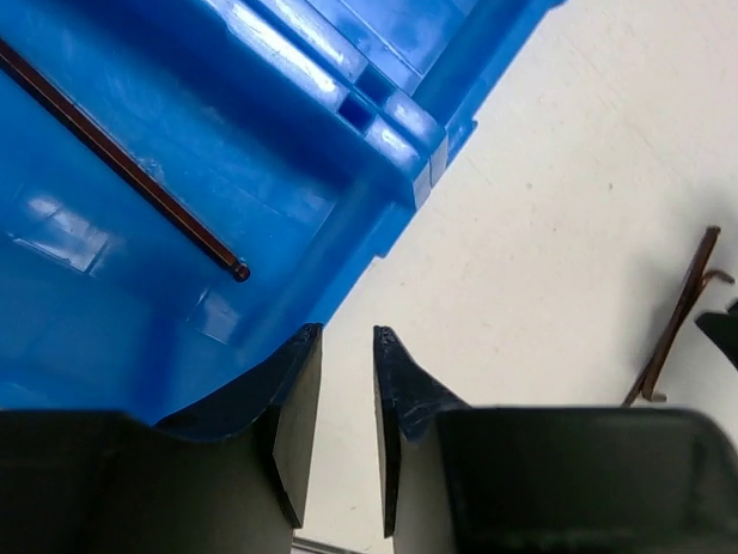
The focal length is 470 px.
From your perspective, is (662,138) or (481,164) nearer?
(481,164)

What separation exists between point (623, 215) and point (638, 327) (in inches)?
4.11

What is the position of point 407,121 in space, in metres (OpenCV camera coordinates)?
(0.013, -0.054, 0.165)

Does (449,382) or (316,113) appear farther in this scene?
(449,382)

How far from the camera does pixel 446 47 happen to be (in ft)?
0.890

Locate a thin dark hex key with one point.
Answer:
(122, 159)

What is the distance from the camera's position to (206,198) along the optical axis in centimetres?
25.5

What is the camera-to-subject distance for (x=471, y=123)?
232 mm

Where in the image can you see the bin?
[390, 111]

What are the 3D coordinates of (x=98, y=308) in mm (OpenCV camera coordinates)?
(-136, 16, 233)

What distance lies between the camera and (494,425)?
34 mm

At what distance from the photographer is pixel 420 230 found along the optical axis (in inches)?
11.97

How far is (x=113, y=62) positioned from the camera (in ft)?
0.734

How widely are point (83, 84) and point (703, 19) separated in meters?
0.390

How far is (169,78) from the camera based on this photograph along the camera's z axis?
0.232m

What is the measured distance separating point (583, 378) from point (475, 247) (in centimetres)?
16.7

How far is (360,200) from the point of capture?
25.4 centimetres

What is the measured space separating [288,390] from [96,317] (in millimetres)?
173
